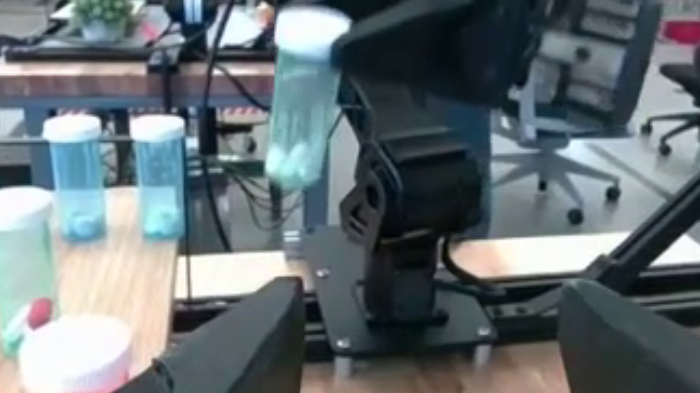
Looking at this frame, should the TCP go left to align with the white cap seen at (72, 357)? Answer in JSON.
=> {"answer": true}
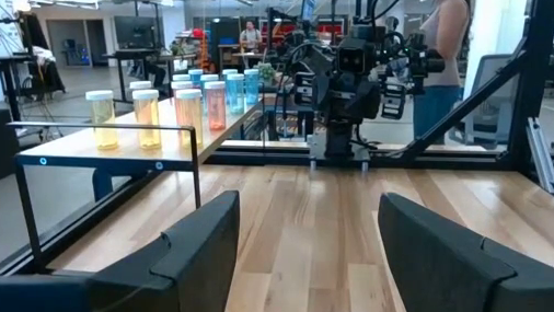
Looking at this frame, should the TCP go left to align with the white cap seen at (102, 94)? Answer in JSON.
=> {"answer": true}
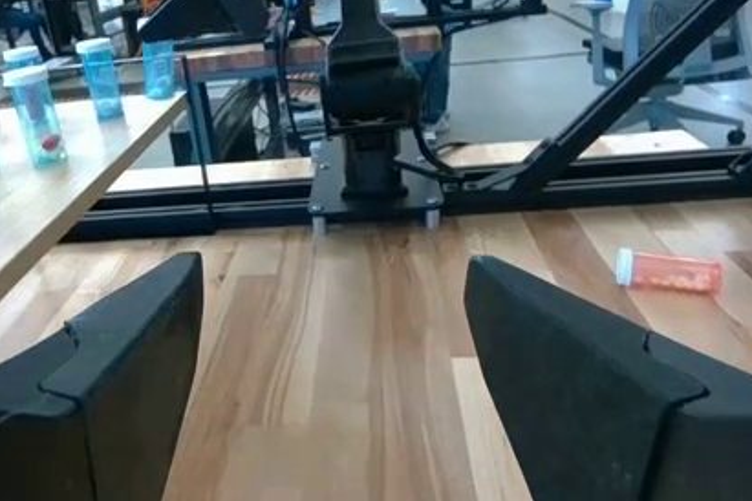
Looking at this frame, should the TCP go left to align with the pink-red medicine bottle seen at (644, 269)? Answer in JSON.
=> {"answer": false}
